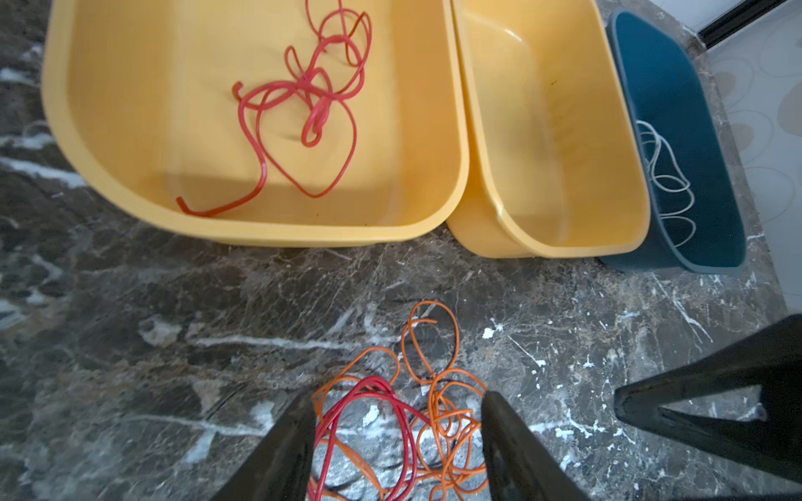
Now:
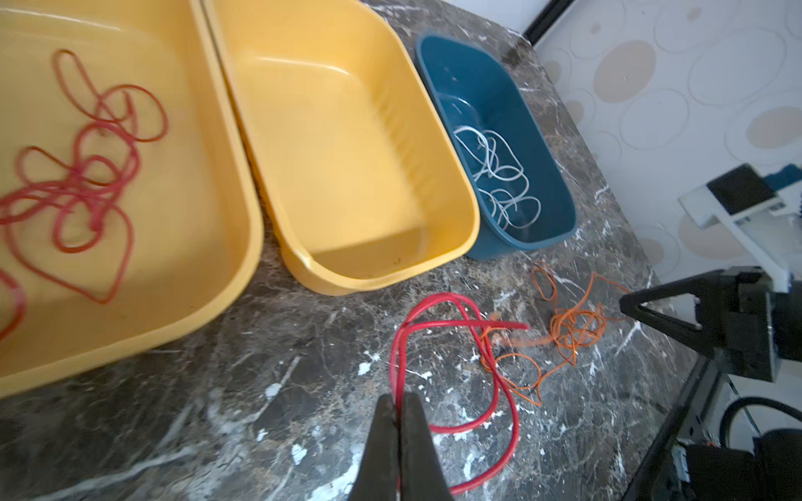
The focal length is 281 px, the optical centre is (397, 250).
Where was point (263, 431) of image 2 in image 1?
[402, 354]
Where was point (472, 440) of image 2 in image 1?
[571, 443]
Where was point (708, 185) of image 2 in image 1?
out of view
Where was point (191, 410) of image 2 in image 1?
[353, 313]
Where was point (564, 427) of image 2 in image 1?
[663, 473]
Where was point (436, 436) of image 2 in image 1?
[539, 424]
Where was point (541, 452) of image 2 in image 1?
[635, 487]
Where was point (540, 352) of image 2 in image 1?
hidden
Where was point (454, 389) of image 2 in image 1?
[563, 387]
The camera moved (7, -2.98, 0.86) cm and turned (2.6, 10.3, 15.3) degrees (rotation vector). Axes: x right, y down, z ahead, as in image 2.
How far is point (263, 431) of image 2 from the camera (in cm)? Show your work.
In image 1: (402, 354)
Lens distortion: small, but non-square pixels can throw off triangulation
Estimated depth ≈ 17.2 cm
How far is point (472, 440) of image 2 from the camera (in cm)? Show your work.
In image 1: (571, 443)
Lens distortion: small, but non-square pixels can throw off triangulation
Estimated depth ≈ 23.5 cm
